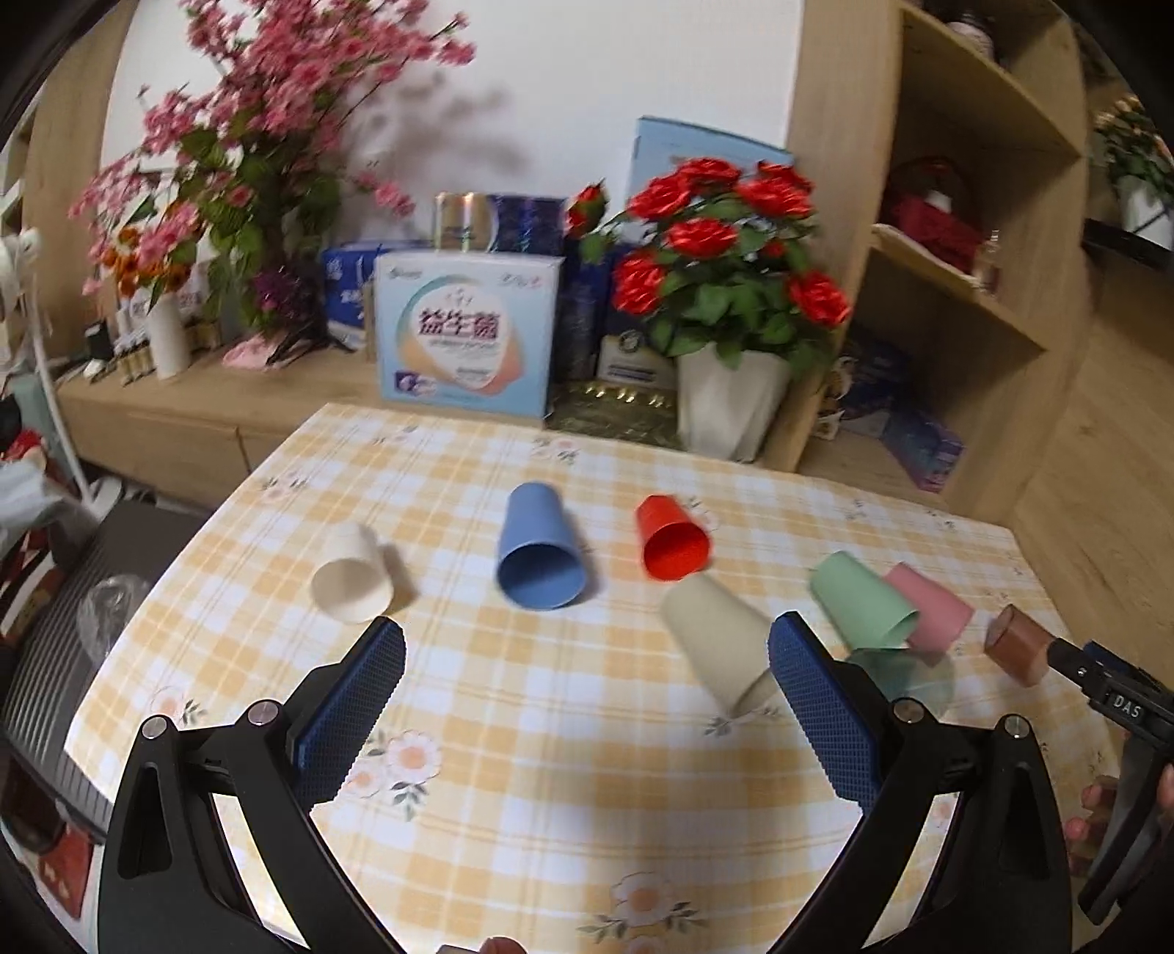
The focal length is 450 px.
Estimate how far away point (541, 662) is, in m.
0.320
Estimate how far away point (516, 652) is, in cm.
32.3
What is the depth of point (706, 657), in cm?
29.6
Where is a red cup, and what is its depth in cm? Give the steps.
Location: (674, 544)
Opposite edges: (641, 542), (705, 531)
Apparent size = √((705 - 641)² + (542 - 531)²) = 65 px
Real size ≈ 6.1 cm
Depth = focal length · real size / apparent size = 450 · 6.1 / 65 = 42.2 cm
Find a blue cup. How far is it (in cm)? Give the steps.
Location: (540, 558)
Opposite edges: (514, 490), (553, 608)
Apparent size = √((553 - 514)² + (608 - 490)²) = 124 px
Real size ≈ 11.1 cm
Depth = focal length · real size / apparent size = 450 · 11.1 / 124 = 40.3 cm
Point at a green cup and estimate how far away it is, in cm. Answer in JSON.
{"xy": [870, 614], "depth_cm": 32.1}
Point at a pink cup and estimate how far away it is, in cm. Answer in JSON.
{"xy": [943, 617], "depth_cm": 31.5}
